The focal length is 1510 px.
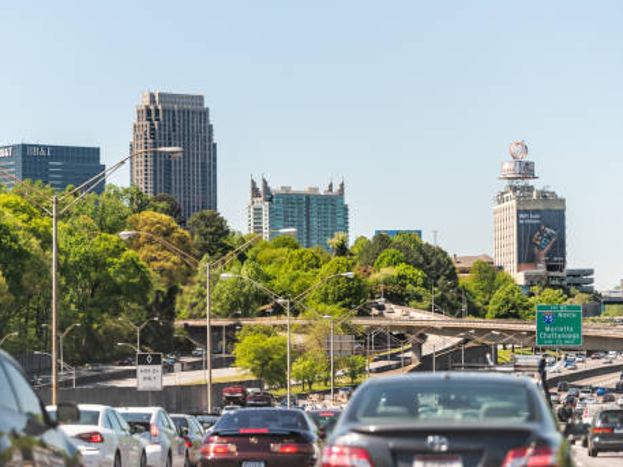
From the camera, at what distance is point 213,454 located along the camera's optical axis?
22.1 metres

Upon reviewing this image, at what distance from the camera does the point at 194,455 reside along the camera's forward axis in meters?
33.2

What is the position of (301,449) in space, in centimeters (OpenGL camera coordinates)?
(-14, -316, -2201)

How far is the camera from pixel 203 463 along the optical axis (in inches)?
870

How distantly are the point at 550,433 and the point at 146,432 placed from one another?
1798cm

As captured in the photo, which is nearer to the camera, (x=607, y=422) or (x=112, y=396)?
(x=607, y=422)

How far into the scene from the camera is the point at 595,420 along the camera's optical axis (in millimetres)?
43980

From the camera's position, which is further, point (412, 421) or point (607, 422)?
point (607, 422)

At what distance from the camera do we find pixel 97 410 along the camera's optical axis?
24.9 m

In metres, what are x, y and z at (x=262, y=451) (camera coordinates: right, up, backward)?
(-0.71, -3.17, -21.95)

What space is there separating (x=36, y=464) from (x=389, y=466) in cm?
301

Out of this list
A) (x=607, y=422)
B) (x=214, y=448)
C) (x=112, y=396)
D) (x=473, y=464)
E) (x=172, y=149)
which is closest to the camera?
(x=473, y=464)

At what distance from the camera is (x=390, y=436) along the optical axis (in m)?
11.0

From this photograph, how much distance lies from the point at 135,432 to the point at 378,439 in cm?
1694

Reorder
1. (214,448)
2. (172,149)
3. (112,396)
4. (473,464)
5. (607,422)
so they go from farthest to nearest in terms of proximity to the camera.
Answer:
(112,396), (607,422), (172,149), (214,448), (473,464)

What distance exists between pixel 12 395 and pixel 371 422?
296cm

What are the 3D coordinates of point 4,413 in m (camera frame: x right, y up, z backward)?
(-2.37, -1.39, -11.60)

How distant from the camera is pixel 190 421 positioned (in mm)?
35225

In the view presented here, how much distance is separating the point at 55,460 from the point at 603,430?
32838 millimetres

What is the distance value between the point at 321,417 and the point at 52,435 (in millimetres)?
23810

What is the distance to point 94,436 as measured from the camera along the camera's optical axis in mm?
23776

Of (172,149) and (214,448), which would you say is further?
(172,149)

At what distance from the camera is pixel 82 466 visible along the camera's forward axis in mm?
14007
